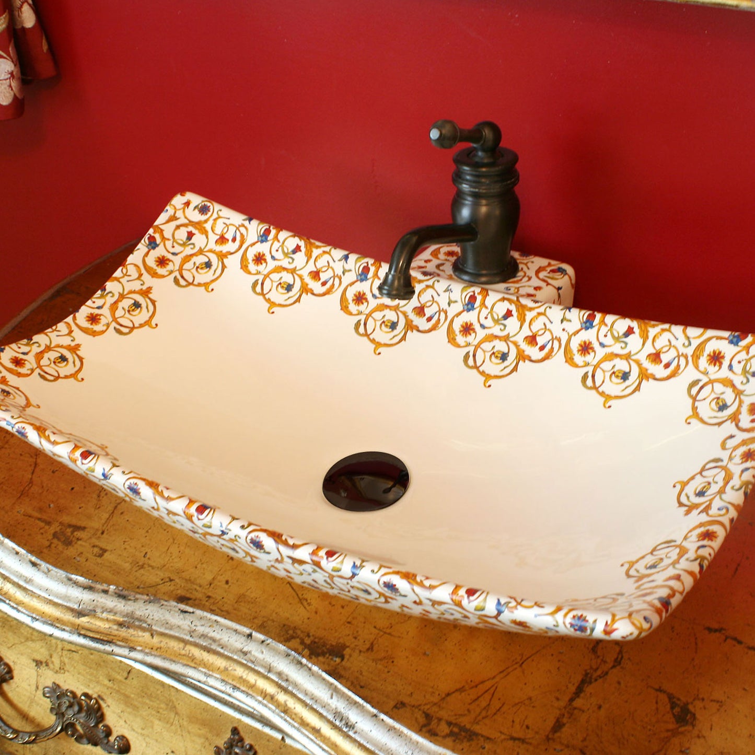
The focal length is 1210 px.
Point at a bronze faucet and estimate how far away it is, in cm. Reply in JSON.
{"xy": [468, 212], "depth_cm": 105.1}
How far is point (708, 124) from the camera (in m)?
1.012
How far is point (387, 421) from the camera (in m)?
1.064
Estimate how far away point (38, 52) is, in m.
1.395
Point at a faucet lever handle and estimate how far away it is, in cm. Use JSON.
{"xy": [472, 136], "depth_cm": 98.8}
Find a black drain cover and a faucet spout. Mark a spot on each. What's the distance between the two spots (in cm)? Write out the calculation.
Black drain cover: pixel (366, 481), depth ≈ 101.8 cm
Faucet spout: pixel (410, 251), depth ≈ 95.8 cm
Difference in the image plane ≈ 19.1 cm
Depth difference = 101.8 - 95.8 = 6.0 cm
Distance = √(difference in the image plane² + depth difference²) = √(19.1² + 6.0²) = 20.0 cm
